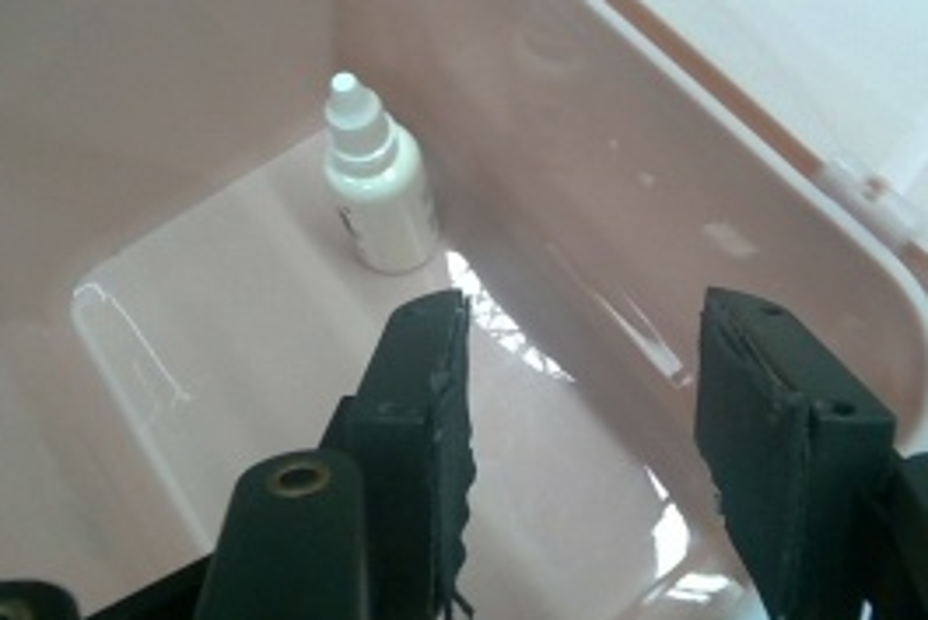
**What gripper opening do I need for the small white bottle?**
around 28 mm

